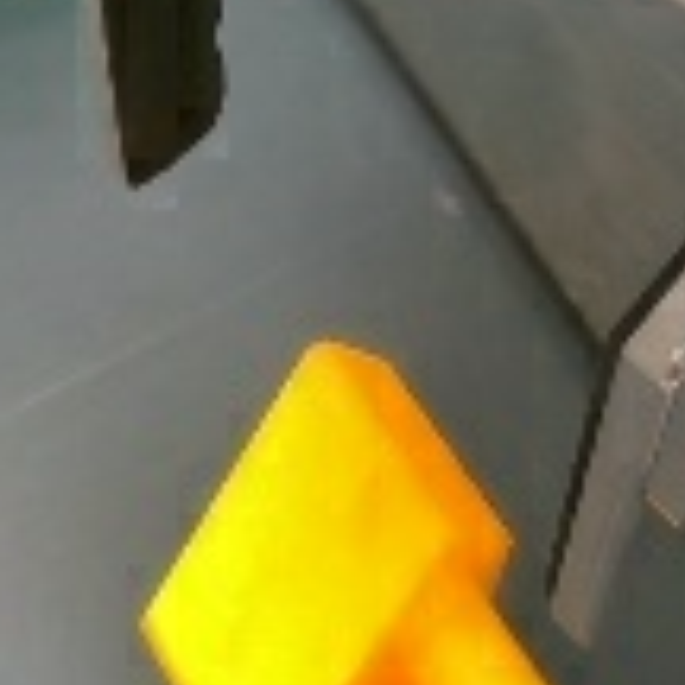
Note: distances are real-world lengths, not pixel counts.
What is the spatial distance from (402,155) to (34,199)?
11.6cm

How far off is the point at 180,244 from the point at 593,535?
0.648 feet

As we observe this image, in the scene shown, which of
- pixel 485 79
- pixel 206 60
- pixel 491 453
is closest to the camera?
pixel 206 60

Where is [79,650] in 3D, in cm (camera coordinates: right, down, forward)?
(-6.3, 5.5, 23.1)

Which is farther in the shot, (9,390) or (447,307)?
(447,307)

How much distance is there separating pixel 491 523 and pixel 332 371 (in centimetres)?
3.9

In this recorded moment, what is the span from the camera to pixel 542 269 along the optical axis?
0.297 m

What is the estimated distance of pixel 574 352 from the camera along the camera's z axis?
286 mm

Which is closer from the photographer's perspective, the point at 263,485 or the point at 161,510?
the point at 263,485

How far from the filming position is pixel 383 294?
0.295m

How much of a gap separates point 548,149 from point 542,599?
0.344 feet

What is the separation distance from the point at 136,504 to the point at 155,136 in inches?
4.23

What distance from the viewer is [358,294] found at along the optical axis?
0.968ft

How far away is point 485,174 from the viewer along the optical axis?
0.311 meters

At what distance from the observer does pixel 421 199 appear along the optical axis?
0.317 meters

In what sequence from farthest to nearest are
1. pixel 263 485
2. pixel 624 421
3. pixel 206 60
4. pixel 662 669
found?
pixel 662 669 → pixel 263 485 → pixel 206 60 → pixel 624 421

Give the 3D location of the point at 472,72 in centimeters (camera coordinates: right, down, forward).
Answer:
(4.0, -6.2, 31.9)

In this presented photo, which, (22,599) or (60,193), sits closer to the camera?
(22,599)

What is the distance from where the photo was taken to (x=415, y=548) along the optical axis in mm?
175

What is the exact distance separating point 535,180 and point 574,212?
15mm

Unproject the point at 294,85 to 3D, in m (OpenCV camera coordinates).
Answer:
(-0.016, -0.064, 0.342)

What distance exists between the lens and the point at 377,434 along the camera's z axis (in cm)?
18.3

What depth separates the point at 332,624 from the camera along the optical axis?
18.2 centimetres
